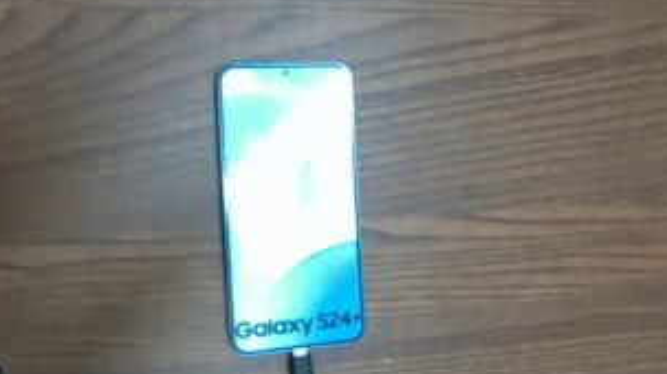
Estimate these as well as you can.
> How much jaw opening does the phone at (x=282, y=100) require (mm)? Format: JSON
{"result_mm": 74}
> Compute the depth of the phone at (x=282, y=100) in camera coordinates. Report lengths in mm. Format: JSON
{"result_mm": 399}
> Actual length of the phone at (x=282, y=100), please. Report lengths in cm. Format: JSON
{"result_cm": 15.6}
